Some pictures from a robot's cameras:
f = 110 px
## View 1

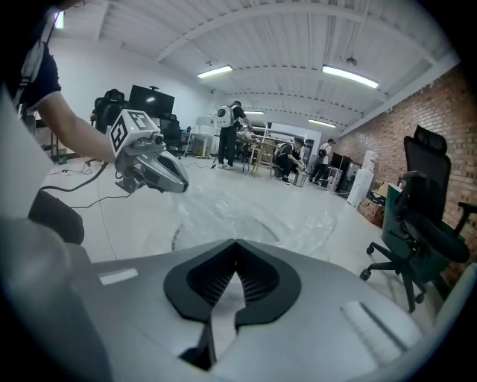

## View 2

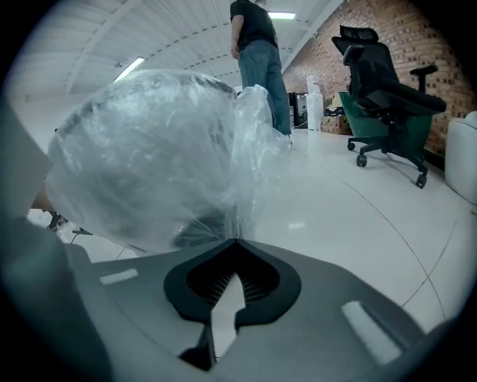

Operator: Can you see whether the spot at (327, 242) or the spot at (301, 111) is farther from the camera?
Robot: spot at (301, 111)
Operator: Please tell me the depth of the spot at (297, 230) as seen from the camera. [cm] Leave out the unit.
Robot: 24.0
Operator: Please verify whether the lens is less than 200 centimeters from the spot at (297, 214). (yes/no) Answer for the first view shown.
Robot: Yes.
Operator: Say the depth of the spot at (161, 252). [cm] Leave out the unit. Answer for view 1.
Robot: 40.0
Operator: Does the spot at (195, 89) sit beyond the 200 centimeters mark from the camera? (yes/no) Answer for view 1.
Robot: Yes.
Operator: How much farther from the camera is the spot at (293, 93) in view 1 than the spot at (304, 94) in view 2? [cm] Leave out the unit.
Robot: 67.3
